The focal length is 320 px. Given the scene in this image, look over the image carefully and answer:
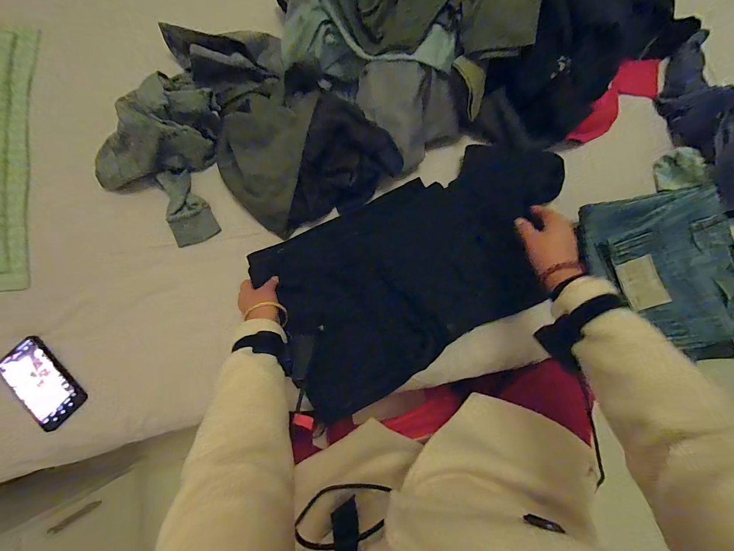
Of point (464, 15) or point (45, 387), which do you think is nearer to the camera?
point (464, 15)

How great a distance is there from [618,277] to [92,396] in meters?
0.926

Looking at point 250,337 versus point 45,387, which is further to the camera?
point 45,387

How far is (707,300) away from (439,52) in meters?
0.572

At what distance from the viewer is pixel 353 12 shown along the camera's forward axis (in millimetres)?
542

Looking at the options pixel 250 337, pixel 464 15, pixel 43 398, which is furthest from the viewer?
pixel 43 398

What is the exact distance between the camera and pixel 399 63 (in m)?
0.531

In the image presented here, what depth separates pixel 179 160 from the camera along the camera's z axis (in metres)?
0.590

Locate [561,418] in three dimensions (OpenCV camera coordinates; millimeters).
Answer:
(323, 237, 540)

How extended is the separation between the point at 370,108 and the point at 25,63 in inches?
27.00

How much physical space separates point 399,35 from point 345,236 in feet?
1.103

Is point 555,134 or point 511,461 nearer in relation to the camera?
point 511,461

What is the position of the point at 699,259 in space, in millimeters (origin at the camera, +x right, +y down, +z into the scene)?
(517, -25, 505)

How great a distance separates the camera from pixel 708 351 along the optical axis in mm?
588

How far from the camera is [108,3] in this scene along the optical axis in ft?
2.458

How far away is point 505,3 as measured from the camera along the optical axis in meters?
0.493

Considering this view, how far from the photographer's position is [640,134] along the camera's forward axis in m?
0.630

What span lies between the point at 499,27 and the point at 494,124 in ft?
0.464

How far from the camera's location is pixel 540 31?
53.0 cm

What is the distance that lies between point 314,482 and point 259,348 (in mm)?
264

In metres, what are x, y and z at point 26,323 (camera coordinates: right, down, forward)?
(-0.611, 0.086, 0.584)

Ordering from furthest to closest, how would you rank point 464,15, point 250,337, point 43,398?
point 43,398 > point 464,15 > point 250,337

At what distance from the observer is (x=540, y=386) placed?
56.7 cm
